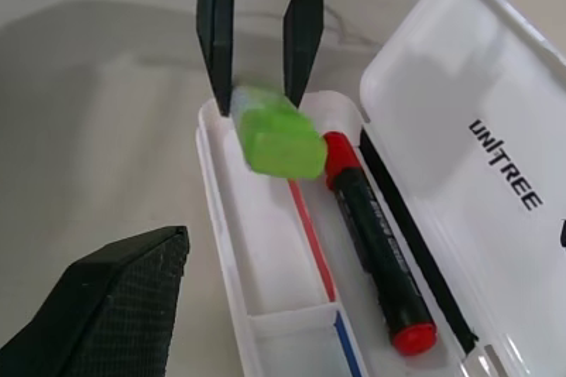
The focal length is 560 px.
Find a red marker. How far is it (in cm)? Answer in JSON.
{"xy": [408, 321], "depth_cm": 21.5}
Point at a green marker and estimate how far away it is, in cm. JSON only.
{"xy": [280, 141], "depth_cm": 21.0}
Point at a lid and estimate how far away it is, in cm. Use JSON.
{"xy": [500, 147], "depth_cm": 22.3}
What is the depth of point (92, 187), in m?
0.258
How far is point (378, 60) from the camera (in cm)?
28.8
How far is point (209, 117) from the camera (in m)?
0.294
